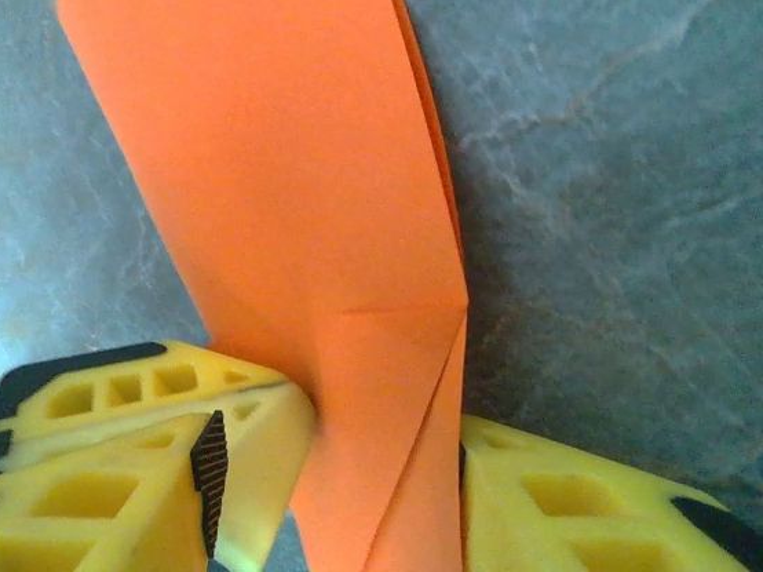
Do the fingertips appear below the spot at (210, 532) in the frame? No.
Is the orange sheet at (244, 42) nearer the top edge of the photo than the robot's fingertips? Yes.
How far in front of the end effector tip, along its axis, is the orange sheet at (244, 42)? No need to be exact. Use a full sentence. In the gripper's forward direction, the gap from the tips to the orange sheet at (244, 42) measures 4 centimetres.
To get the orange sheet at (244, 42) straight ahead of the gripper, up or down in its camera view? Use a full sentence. To point right at the orange sheet at (244, 42), the image-frame shift for the gripper is up.
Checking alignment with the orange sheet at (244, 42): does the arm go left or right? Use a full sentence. To center on the orange sheet at (244, 42), the arm must translate left.
